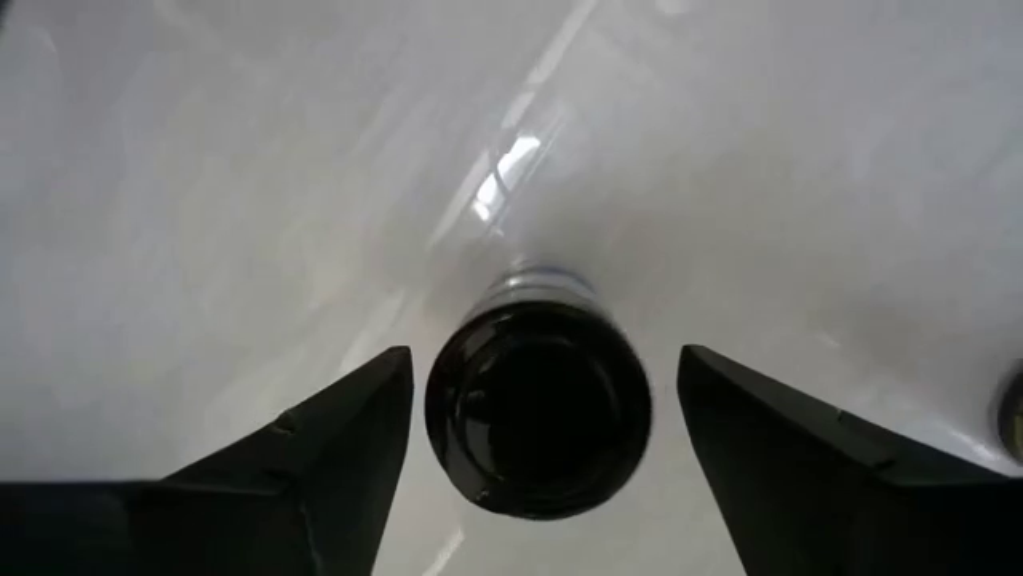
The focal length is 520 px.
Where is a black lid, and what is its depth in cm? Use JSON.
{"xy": [536, 408], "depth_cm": 9.6}
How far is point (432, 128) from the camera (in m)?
0.198
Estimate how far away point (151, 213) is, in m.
0.213
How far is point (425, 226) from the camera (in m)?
0.204
